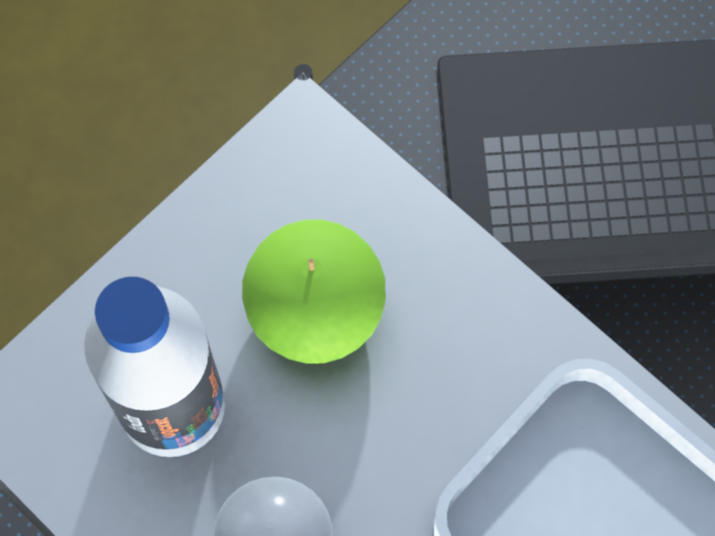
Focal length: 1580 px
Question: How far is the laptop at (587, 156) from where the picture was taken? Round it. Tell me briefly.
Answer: 1.5 metres or so.

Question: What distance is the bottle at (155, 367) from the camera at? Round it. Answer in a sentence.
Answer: That's 0.7 metres.

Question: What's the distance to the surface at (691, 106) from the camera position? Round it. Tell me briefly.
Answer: Estimated at 1.6 metres.

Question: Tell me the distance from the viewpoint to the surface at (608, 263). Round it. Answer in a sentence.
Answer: Its depth is about 1.4 metres.

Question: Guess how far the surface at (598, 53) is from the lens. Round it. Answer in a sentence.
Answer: I'd say 1.6 metres.

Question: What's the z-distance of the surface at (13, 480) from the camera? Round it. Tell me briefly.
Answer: About 0.8 metres.

